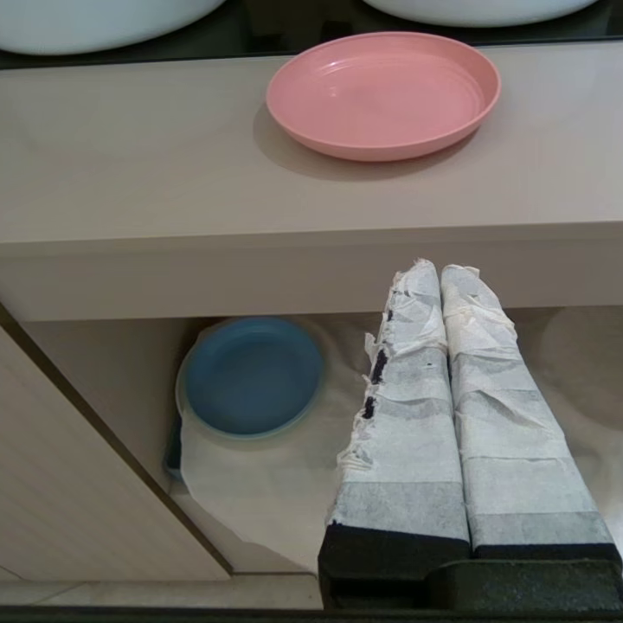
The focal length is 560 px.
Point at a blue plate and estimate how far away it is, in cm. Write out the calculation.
Position in the image: (253, 377)
Opposite edges: (177, 377), (323, 377)
Apparent size = 323 - 177 = 146 px
Real size ≈ 21.1 cm
Distance from the camera = focal length × real size / apparent size = 560 × 21.1 / 146 = 80.9 cm
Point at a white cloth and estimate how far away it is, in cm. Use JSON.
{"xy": [270, 485], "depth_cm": 76.5}
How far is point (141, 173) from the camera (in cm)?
45.9
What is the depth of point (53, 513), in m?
0.819
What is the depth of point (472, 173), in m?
0.438
